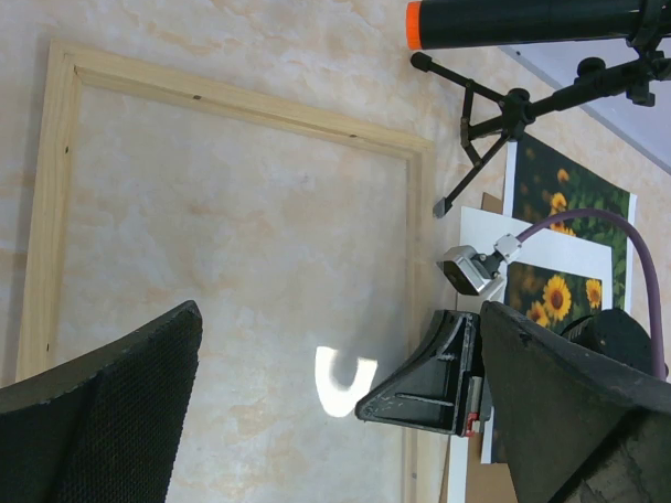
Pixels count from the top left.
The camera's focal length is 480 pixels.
[request] Which is nearest the camera out of the point at (650, 171) and the point at (657, 421)? Use a full sentence.
[reply] Weighing the point at (650, 171) against the point at (657, 421) for camera distance, the nearer is the point at (657, 421).
[request] what is distance of the point at (389, 267) to the camera
Use a full sentence.
[reply] Looking through the camera, the point at (389, 267) is about 46.2 cm away.
[request] Pick the nearer of the point at (551, 106) and the point at (146, 71). Use a full sentence.
[reply] When the point at (551, 106) and the point at (146, 71) are compared by distance to the camera, the closer is the point at (146, 71).
[request] How far into the scene is the point at (430, 55), counting from the camera? Use a full sentence.
[reply] The distance from the camera to the point at (430, 55) is 51.6 cm.
[request] what depth is the point at (669, 428) at
Use a full sentence.
[reply] In this image, the depth of the point at (669, 428) is roughly 6.3 cm.
[request] Measure the point at (669, 428) to the point at (551, 106), straight line. Use a full sentence.
[reply] The distance separating the point at (669, 428) and the point at (551, 106) is roughly 42.0 cm.
